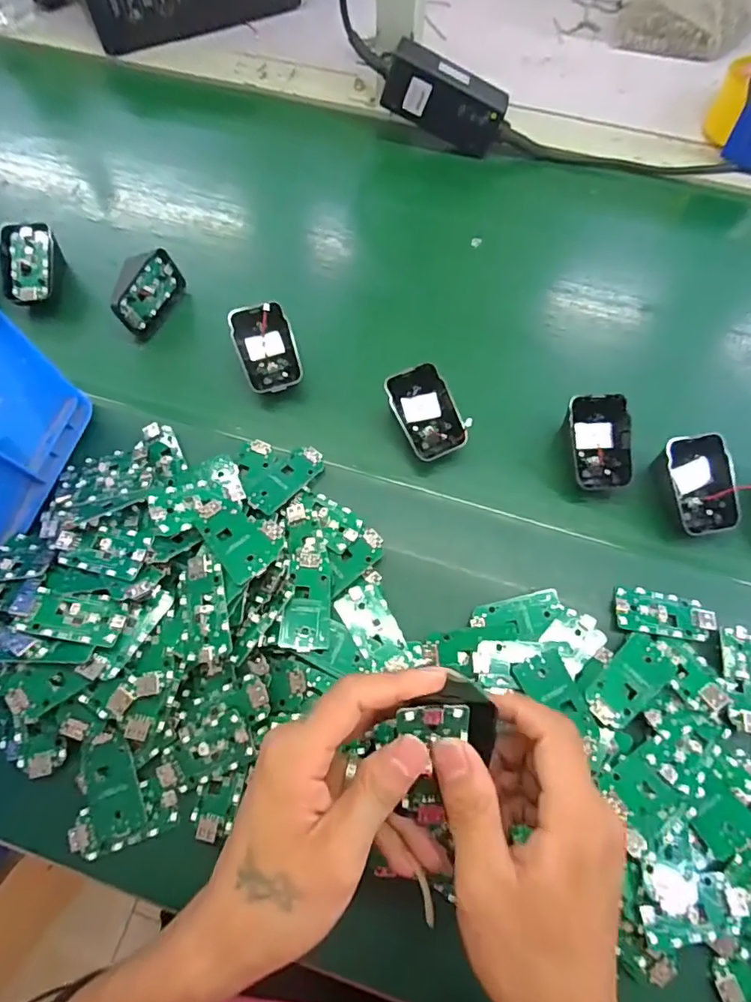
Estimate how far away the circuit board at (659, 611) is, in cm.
36.4
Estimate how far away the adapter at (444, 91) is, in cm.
51.0
